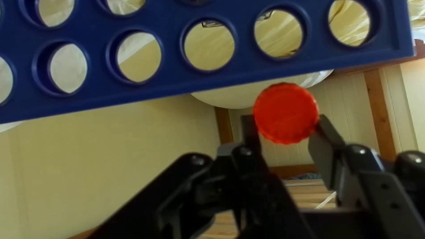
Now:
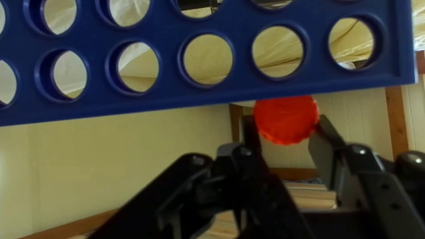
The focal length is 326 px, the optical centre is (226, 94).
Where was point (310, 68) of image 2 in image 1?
[312, 47]
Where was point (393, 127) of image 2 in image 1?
[375, 117]
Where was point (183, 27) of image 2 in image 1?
[183, 12]
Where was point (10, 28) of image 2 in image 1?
[5, 22]
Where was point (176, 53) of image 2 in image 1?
[177, 39]
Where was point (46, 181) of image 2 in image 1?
[31, 198]
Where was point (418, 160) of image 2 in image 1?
on the gripper
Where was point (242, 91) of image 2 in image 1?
[247, 73]
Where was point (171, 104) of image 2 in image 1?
[177, 90]
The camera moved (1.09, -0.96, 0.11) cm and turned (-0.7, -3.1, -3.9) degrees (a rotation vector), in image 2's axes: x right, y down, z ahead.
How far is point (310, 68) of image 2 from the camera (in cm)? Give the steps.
Same point in image 1: (312, 47)
Lens distortion: small
Corrected for the turn = (312, 47) rotated by (0.7, 3.1, 3.9) degrees = (335, 49)
Disparity in x = 335 - 310 = 25 px
Pixels from centre = 335 - 226 = 109 px
Depth = (focal length * move right - pixels from centre * move ahead) / disparity = (326 * 1.09 - 109 * 0.11) / 25 = (355.34 - 11.99) / 25 = 343.35 / 25 = 13.7 cm
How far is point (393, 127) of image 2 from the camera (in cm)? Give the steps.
Same point in image 1: (375, 117)
Lens distortion: small
Corrected for the turn = (375, 117) rotated by (0.7, 3.1, 3.9) degrees = (395, 125)
Disparity in x = 395 - 393 = 2 px, too small to triangulate
Estimated depth: about 152.1 cm
